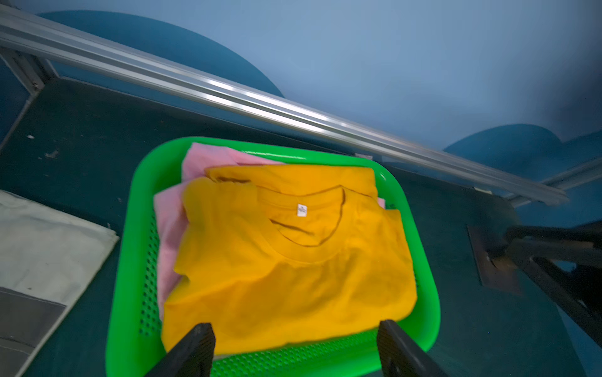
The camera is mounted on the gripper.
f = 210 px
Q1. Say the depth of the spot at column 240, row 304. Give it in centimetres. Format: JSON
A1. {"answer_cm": 21.2}

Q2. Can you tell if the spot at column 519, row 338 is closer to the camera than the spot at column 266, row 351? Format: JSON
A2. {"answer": false}

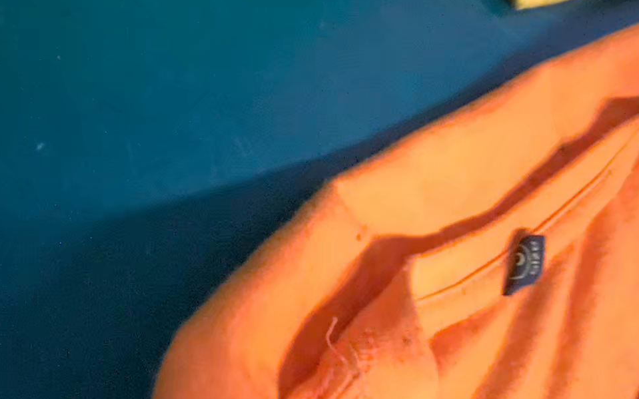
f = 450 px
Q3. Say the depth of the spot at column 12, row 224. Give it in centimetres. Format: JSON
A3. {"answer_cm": 9.1}

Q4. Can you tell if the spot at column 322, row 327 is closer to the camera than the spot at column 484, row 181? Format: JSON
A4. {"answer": true}

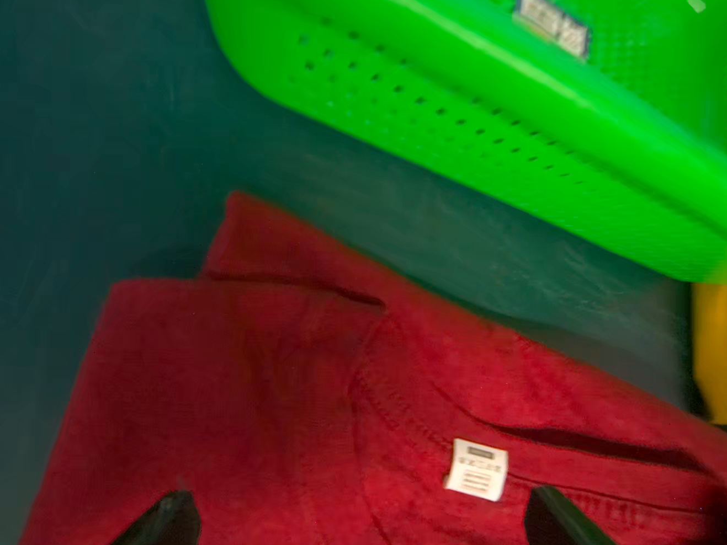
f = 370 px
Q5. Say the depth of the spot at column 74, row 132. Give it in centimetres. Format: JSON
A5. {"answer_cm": 12.7}

